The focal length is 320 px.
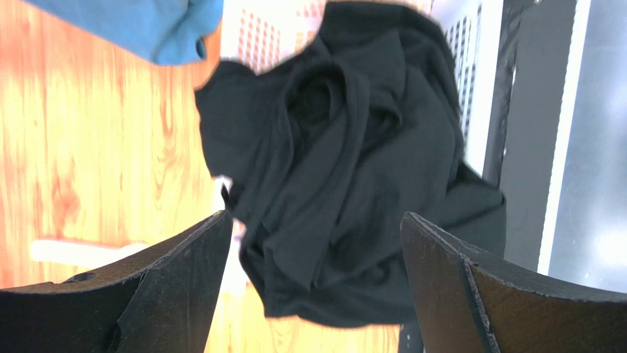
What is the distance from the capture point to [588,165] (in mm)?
367

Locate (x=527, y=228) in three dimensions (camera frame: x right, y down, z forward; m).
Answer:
(0.256, 0.059, 0.385)

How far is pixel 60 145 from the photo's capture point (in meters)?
0.515

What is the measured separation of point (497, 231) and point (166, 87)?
1.520 ft

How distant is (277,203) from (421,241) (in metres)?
0.187

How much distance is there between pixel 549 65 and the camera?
1.192 feet

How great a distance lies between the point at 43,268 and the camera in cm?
54.9

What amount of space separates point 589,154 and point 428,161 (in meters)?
0.245

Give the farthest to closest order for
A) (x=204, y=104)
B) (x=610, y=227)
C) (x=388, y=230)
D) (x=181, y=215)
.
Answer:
(x=181, y=215) > (x=610, y=227) > (x=204, y=104) > (x=388, y=230)

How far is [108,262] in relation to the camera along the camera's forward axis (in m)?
0.491

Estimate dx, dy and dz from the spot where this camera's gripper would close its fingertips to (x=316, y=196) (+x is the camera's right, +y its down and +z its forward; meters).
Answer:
(0.000, -0.004, 0.123)

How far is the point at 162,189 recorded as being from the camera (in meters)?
0.486

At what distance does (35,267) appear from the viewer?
0.553 meters

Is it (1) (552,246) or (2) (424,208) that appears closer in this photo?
(2) (424,208)

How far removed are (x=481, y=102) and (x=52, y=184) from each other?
64.6cm

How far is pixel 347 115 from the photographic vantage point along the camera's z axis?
27.0 cm

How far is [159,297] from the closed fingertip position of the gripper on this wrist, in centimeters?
8.0

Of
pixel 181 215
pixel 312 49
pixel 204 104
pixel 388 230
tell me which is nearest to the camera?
pixel 388 230

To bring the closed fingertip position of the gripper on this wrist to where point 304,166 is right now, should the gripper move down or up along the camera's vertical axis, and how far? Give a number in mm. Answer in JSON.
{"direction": "up", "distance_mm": 30}

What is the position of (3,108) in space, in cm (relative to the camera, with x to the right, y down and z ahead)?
(-52.8, -11.9, 53.0)

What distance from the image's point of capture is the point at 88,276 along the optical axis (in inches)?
2.93

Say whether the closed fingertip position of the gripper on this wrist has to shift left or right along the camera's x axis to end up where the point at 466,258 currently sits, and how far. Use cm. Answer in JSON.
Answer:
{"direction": "right", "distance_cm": 4.3}

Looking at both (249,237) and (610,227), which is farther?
(610,227)

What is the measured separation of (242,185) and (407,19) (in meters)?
0.231

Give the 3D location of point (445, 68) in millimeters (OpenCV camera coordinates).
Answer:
(120, -104, 298)

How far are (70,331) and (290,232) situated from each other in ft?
0.727
